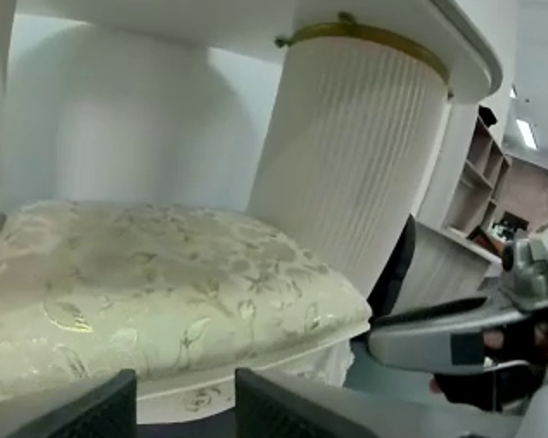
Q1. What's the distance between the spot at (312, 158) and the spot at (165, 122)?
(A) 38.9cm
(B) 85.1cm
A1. (A)

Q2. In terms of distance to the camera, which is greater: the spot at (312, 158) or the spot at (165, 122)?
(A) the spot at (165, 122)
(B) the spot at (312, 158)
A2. (A)

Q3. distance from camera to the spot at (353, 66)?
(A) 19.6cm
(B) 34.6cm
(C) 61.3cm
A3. (B)

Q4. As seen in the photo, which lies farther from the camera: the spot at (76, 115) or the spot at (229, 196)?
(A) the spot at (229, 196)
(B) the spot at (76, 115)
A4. (A)

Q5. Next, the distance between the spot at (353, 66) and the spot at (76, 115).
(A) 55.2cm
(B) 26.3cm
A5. (A)

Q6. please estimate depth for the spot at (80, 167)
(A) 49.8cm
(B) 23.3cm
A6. (A)

